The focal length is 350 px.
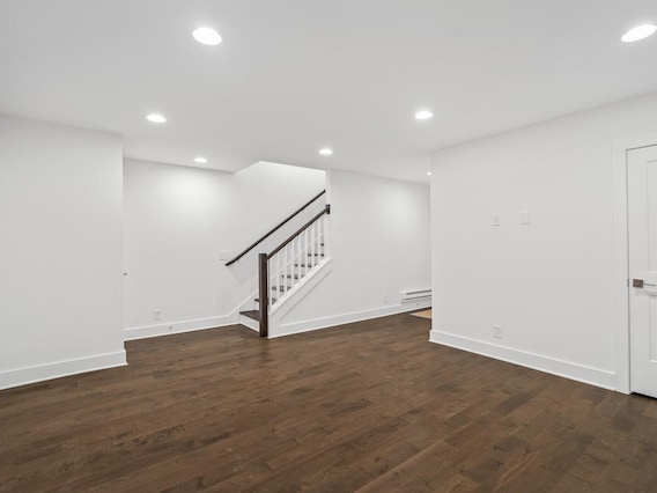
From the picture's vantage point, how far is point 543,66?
7.73 feet

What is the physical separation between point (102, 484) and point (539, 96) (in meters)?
3.98

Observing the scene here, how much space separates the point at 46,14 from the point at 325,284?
4208mm

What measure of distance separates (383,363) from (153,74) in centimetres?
328

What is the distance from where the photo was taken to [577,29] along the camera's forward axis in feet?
6.38

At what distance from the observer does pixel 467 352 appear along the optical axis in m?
4.04

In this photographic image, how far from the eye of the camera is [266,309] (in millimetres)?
4891

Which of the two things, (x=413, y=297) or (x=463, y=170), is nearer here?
(x=463, y=170)

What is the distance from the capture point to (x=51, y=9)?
1853 mm

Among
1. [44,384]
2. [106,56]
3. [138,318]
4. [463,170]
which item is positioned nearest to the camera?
[106,56]

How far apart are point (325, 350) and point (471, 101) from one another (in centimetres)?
306

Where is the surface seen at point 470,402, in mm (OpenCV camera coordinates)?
(1141, 1249, 2766)

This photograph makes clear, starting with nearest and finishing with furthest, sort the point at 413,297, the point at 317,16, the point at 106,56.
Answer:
the point at 317,16 < the point at 106,56 < the point at 413,297

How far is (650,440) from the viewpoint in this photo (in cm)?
216

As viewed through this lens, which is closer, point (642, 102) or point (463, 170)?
point (642, 102)

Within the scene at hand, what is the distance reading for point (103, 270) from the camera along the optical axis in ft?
12.4

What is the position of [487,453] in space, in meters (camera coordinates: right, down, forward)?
(0.97, 1.25, 2.08)

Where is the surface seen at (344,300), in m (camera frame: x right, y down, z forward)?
(0.26, 0.87, 5.63)

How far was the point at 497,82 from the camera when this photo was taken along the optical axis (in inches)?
102

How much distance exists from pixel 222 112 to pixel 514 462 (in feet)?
11.3

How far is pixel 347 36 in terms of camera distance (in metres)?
2.05

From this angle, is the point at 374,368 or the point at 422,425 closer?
the point at 422,425

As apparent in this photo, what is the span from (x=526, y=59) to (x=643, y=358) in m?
2.55
